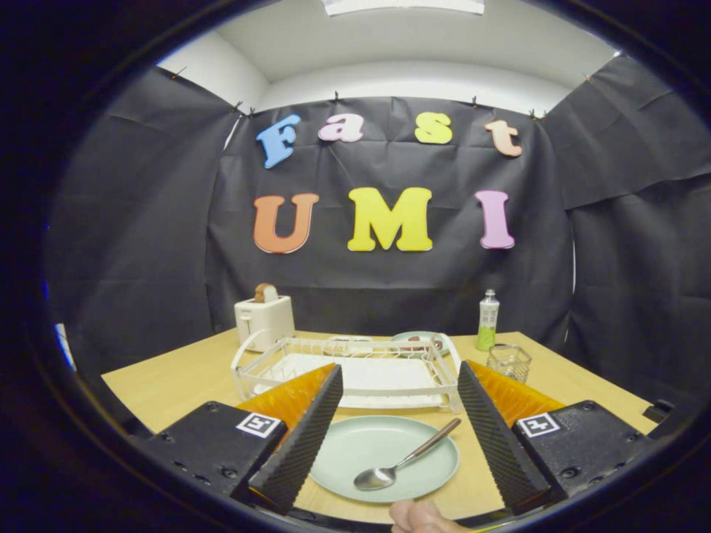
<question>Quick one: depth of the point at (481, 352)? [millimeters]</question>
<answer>593mm</answer>
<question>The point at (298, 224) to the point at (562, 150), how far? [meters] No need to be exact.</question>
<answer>1.38m</answer>
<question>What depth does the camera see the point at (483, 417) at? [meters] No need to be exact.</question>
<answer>0.07m</answer>
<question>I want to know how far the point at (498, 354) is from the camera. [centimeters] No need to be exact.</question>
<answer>38cm</answer>
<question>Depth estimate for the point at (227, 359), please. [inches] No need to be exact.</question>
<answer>22in</answer>
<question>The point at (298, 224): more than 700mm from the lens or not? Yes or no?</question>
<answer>yes</answer>
